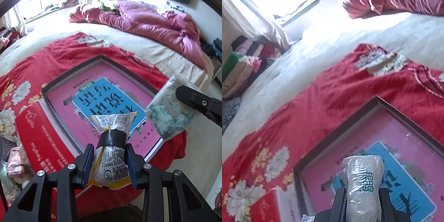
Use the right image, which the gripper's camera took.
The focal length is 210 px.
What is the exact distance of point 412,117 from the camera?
1.102 feet

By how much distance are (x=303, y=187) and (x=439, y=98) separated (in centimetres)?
29.7

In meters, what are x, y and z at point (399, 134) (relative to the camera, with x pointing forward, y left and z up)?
(0.330, -0.108, -0.037)

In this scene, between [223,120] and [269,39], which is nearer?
[223,120]

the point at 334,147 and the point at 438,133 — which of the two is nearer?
the point at 438,133

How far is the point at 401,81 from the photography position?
0.406 metres

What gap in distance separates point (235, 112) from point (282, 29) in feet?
4.800

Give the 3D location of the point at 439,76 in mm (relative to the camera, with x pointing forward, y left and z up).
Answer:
(349, -192, 69)

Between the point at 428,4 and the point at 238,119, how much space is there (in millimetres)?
1211

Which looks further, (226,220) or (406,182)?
(226,220)

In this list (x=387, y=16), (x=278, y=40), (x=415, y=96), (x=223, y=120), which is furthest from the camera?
(x=278, y=40)

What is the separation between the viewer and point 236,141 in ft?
3.176

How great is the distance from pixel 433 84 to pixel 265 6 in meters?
3.488

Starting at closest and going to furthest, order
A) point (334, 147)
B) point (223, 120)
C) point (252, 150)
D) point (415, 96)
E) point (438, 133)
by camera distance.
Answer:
1. point (438, 133)
2. point (415, 96)
3. point (334, 147)
4. point (252, 150)
5. point (223, 120)

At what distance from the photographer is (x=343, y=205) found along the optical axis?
0.327ft

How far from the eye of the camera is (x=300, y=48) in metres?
1.503

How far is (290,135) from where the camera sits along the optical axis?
60.5cm

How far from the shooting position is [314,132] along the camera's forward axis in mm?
518

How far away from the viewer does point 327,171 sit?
0.380 meters

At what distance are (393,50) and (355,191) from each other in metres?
0.554

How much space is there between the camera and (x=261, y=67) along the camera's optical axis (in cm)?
197.6

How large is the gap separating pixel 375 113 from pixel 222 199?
2.062ft

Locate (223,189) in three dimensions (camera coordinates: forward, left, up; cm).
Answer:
(68.0, 43.1, -27.7)
